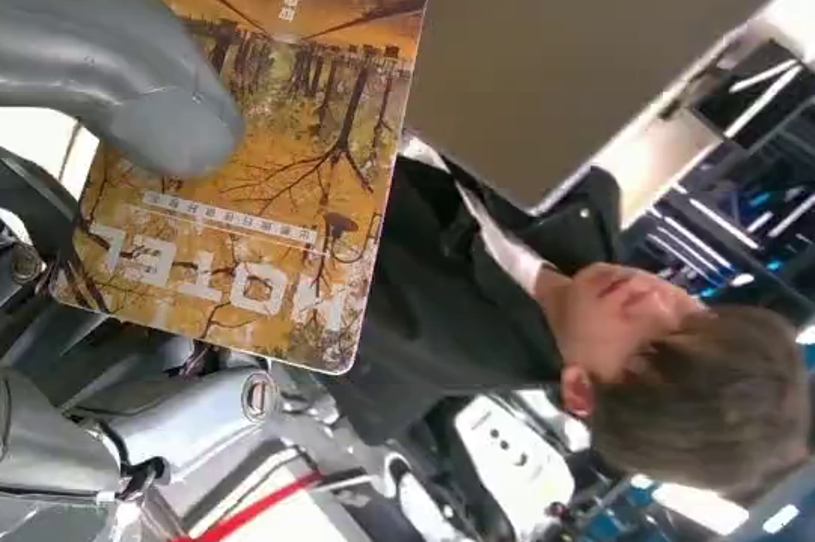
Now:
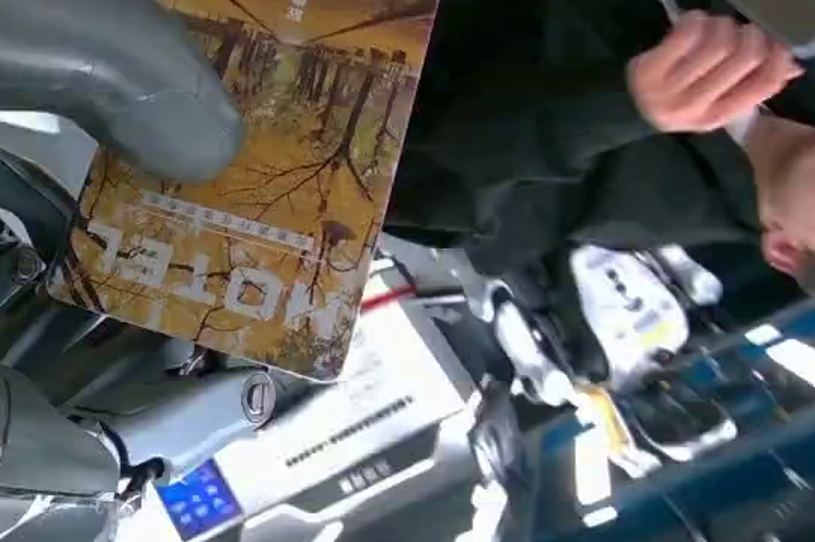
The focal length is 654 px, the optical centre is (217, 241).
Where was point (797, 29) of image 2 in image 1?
[524, 195]
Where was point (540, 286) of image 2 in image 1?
[432, 453]
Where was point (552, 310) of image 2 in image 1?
[448, 476]
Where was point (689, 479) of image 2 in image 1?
out of view
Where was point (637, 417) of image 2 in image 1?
out of view
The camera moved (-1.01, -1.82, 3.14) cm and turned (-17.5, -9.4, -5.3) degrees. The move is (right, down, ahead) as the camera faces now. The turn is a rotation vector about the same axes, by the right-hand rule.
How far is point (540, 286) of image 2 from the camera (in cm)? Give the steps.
In image 1: (432, 453)
Lens distortion: small
Corrected for the turn = (432, 453) rotated by (17.5, 9.4, 5.3) degrees = (531, 277)
Disparity in x = 531 - 540 = -9 px, too small to triangulate
Depth by eye ≈ 181.9 cm
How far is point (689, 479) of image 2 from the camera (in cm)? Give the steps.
In image 1: out of view, so can't triangulate
Depth by eye ≈ 324.3 cm
